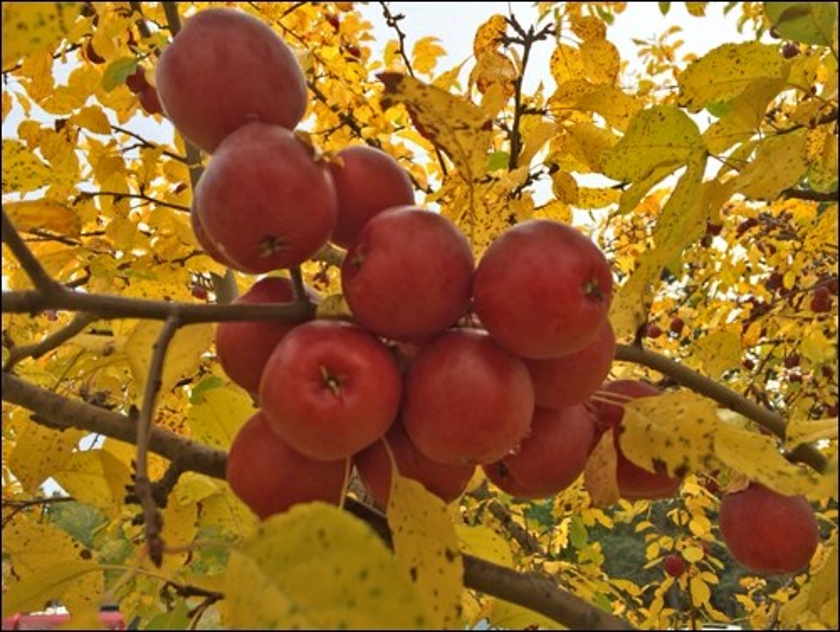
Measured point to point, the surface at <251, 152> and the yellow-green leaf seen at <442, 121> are 76 millimeters apart.
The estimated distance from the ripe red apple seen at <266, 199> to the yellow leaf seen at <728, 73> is 244 millimeters.
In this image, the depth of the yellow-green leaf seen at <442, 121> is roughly 476 millimeters.
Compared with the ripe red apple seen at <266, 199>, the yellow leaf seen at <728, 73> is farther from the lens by 158 millimeters.
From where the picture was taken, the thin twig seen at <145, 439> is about 413 millimeters away.
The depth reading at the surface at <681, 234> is 534 millimeters.
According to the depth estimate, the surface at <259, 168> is 428 millimeters from the camera.
